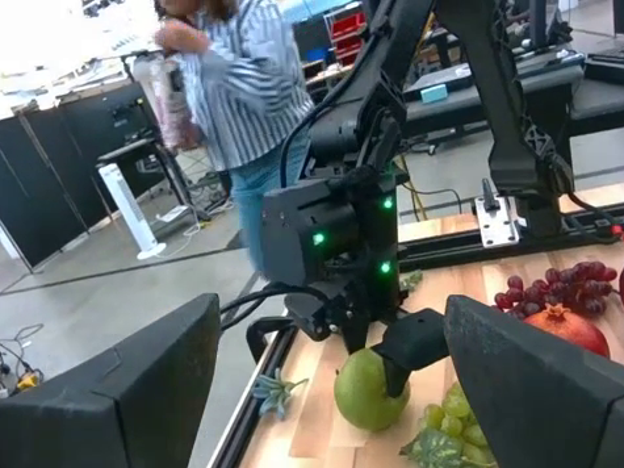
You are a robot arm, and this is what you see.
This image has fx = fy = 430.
Q1. How far is the point at column 16, row 55 from the point at column 1, row 59, in centimetres? Just the number.
A1. 14.5

Q2. How far is the point at column 452, row 263 from the point at column 329, row 226, in centimetres? Just the number.
A2. 39.6

Q3. How far is the point at column 330, row 218 from the point at column 61, row 67, in centimetres? Just the number.
A3. 545.3

Q4. Please identify which of the point at column 1, row 59 and the point at column 381, row 50 is nearest the camera.
A4. point at column 381, row 50

